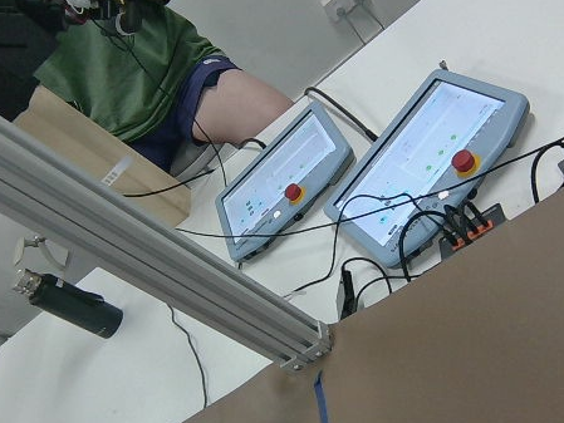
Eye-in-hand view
distance camera to the surface at [562, 394]: 45.4cm
depth to the surface at [531, 234]: 55.3cm
the surface at [558, 103] range from camera: 75.3cm
measured depth of the surface at [173, 185]: 135.6cm
